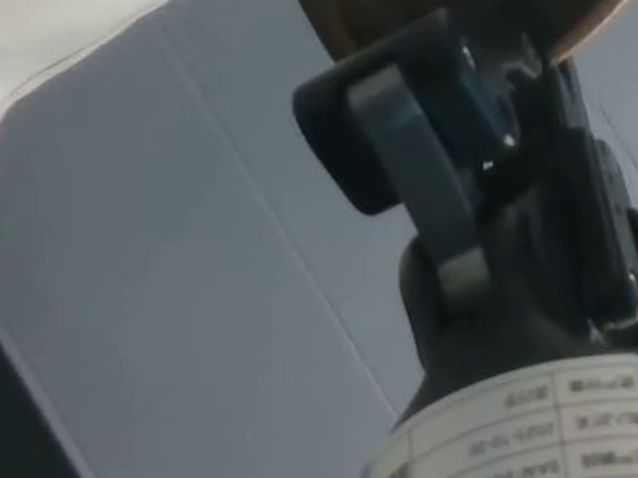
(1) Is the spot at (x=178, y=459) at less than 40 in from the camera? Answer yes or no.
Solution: no
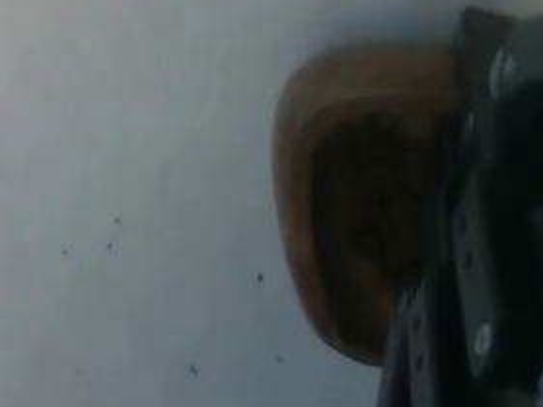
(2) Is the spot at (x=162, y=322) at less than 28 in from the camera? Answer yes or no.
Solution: yes
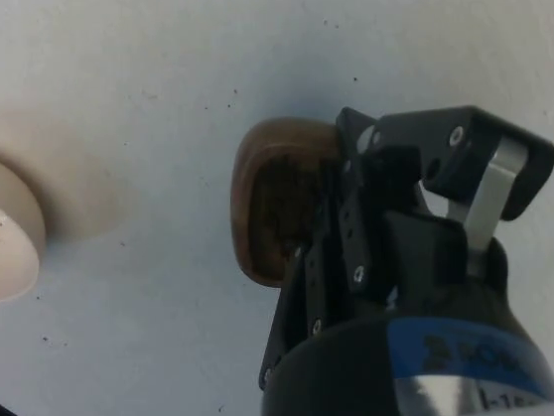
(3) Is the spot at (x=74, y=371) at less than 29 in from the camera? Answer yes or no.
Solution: yes
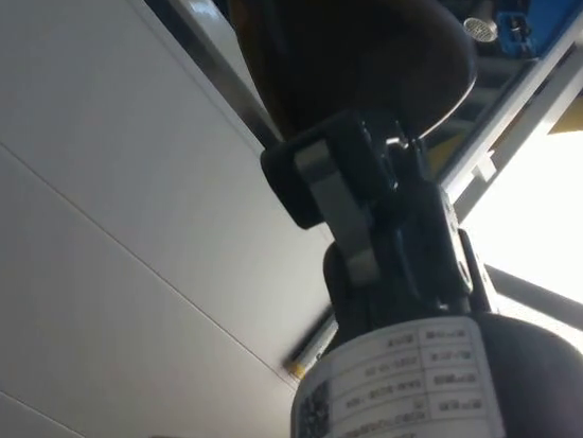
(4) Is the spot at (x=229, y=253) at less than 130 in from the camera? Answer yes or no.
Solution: yes
